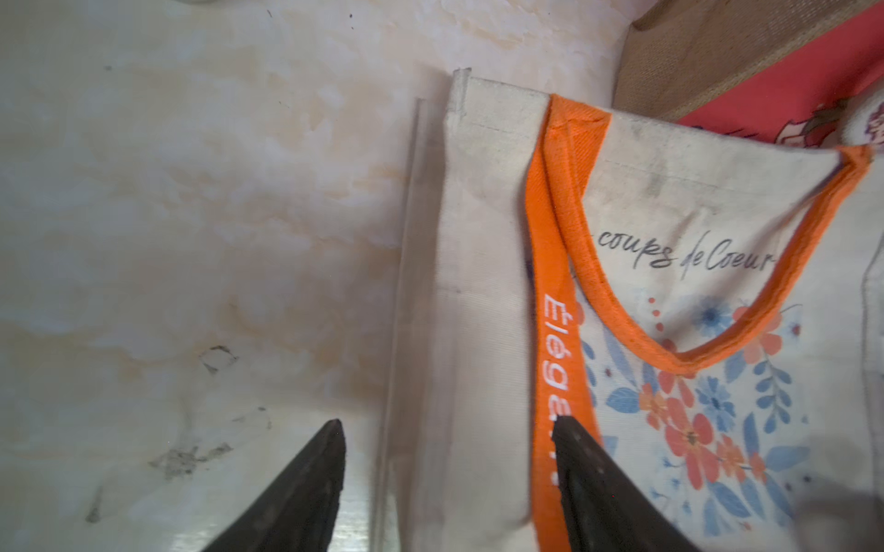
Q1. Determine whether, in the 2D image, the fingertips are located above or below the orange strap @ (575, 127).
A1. below

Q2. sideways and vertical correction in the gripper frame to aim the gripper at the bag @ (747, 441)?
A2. 0.201 m right; 0.104 m down

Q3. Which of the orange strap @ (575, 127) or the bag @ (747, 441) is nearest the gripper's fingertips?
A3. orange strap

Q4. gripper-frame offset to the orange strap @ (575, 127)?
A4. 0.077 m right; 0.073 m up; 0.136 m forward

